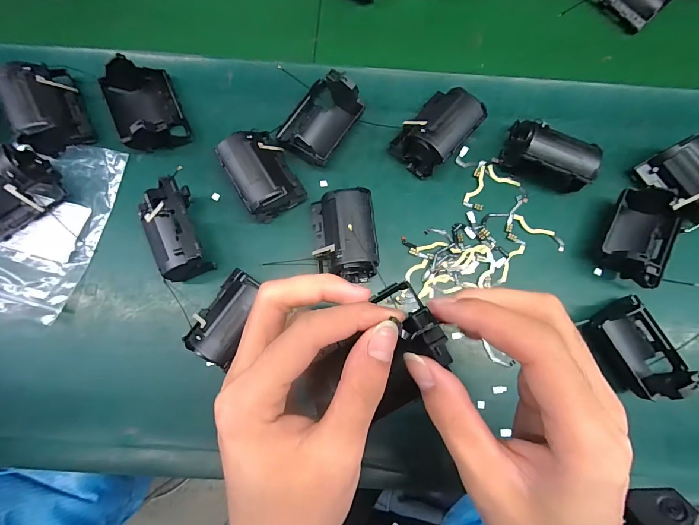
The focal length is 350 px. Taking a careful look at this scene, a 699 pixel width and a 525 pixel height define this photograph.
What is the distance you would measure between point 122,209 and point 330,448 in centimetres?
27.7

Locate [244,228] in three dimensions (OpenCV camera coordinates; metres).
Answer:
(-0.094, -0.030, 0.312)

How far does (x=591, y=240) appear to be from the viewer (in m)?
0.31

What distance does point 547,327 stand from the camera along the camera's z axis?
13.8cm

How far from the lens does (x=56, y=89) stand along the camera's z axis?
0.980ft

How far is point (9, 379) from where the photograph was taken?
0.28 m

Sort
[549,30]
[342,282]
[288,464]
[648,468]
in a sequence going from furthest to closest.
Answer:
[549,30], [648,468], [342,282], [288,464]

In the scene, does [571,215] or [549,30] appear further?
[549,30]

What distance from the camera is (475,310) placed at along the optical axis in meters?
0.15

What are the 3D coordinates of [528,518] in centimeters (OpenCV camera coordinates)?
(7.4, 10.6, 14.5)

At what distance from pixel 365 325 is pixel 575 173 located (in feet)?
0.78

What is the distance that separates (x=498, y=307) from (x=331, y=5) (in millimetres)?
364

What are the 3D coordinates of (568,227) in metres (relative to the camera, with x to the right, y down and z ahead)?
(0.194, -0.031, 0.311)

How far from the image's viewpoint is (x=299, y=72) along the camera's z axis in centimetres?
33.1

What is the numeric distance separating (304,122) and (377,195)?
9.5 centimetres

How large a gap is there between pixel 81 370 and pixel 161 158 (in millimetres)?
189

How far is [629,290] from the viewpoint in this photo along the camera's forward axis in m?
0.30

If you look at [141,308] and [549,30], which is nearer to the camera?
[141,308]

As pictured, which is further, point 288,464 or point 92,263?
point 92,263

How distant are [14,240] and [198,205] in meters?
0.16

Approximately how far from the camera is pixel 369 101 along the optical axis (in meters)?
0.33

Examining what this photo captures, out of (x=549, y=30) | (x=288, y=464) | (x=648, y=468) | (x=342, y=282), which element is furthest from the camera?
(x=549, y=30)

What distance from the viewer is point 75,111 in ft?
1.01
